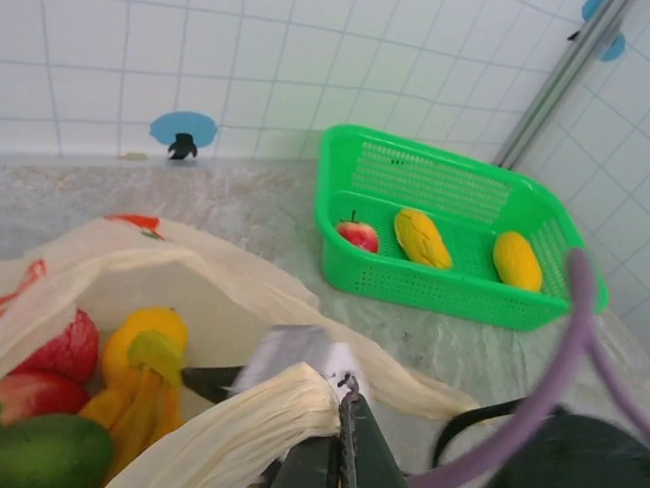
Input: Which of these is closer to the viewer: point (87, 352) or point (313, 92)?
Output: Point (87, 352)
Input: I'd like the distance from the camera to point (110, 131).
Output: 24 inches
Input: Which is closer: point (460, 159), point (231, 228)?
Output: Point (231, 228)
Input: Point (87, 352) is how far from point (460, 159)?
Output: 21 inches
